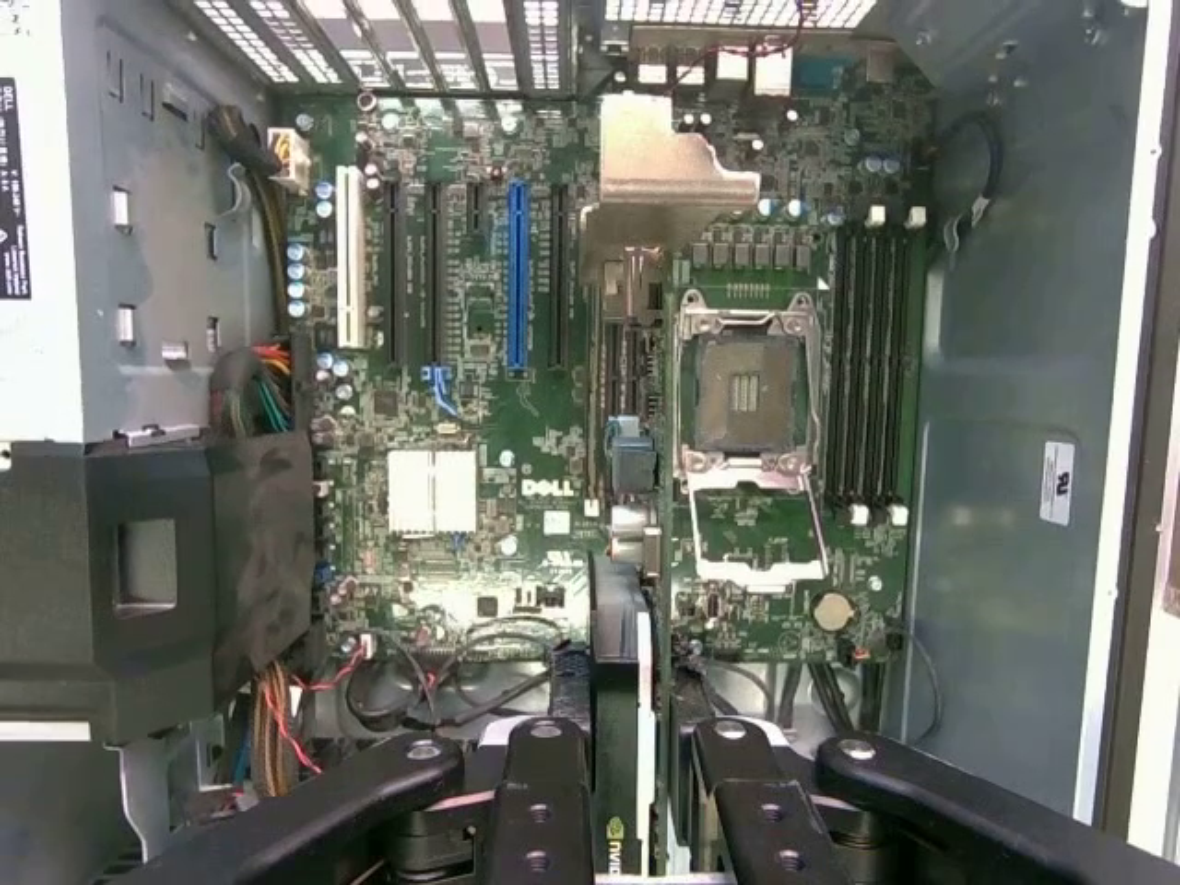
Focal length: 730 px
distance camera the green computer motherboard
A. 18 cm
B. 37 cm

B

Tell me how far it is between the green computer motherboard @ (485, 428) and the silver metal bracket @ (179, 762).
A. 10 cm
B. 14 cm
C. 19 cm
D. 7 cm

C

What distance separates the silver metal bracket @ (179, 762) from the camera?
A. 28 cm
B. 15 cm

A

